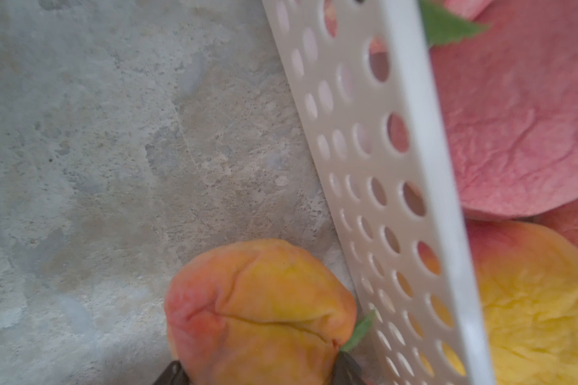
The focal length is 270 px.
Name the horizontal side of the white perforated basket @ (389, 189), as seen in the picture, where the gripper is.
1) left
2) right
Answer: 1) left
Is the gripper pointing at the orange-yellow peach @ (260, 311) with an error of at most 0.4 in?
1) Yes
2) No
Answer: 2) No
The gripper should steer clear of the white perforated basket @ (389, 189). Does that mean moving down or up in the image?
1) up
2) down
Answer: 2) down
